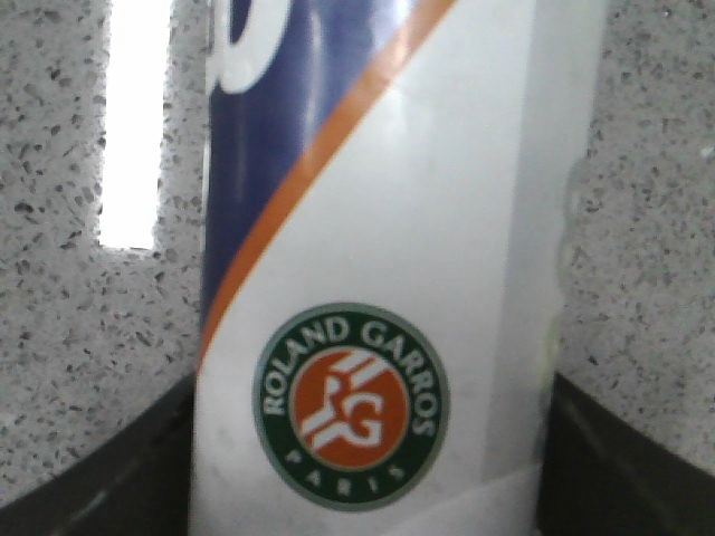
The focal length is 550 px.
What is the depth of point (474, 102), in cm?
6.9
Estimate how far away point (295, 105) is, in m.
0.07
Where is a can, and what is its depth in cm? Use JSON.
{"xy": [398, 140], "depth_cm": 6.9}
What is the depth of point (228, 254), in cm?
7.6
